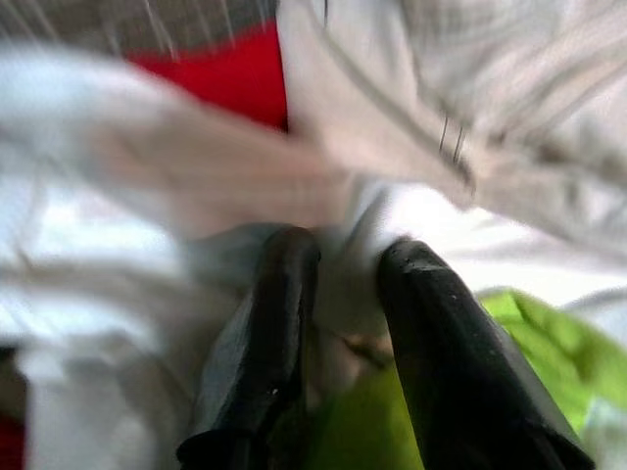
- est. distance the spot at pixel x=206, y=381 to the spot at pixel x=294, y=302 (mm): 19
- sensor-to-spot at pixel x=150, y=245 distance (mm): 102
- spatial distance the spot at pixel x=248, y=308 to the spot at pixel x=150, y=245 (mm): 47
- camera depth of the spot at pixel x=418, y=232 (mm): 106
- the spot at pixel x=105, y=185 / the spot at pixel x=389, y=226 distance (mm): 71
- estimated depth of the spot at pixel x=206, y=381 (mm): 61
